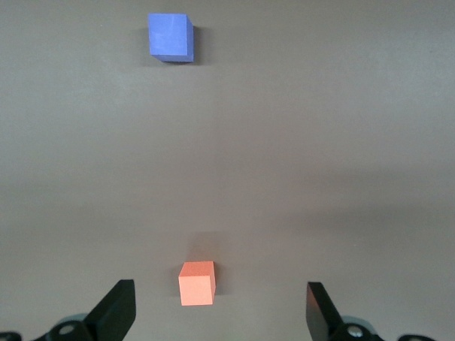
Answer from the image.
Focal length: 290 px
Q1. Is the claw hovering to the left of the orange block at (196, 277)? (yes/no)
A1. No.

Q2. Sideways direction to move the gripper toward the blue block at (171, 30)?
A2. Left.

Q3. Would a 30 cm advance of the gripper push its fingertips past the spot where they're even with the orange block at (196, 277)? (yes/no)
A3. No.

